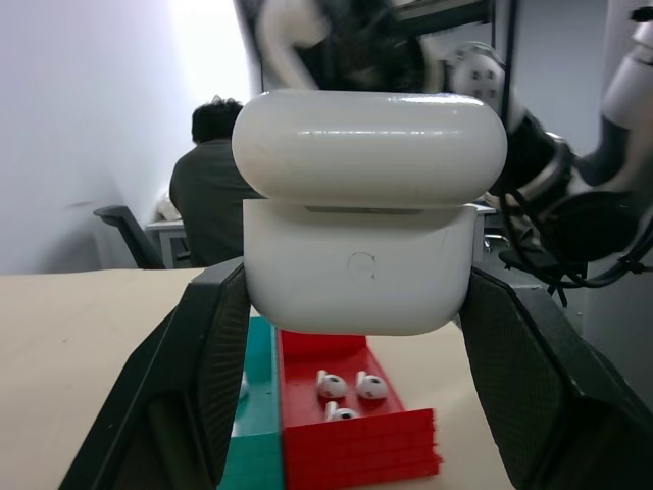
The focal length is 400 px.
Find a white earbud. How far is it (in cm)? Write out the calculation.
Location: (370, 387)
Endpoints: (356, 385), (387, 385)
Size in the image = 387 - 356 = 31 px
True size ~ 2.2 cm
Depth = focal length * true size / size in the image = 400 * 2.2 / 31 = 28.4 cm
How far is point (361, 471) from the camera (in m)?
0.205
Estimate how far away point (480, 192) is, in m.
0.079
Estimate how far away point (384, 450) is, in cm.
20.7
